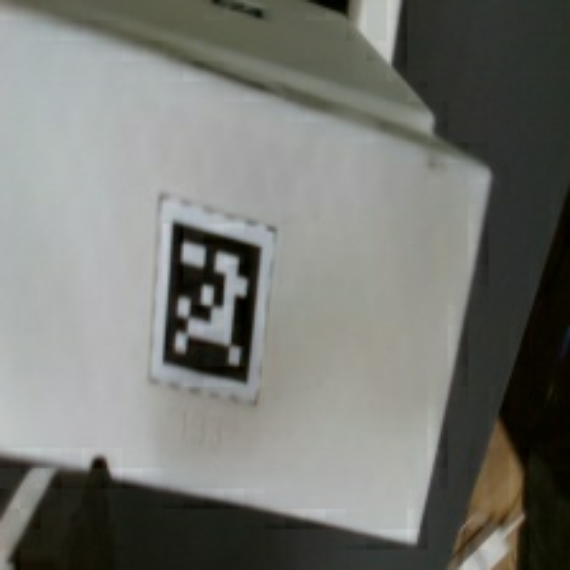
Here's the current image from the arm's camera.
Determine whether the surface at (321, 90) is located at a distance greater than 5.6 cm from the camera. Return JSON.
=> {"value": true}
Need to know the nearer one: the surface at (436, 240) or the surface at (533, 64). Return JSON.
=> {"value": "surface at (436, 240)"}
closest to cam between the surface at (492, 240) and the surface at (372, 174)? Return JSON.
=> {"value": "surface at (372, 174)"}
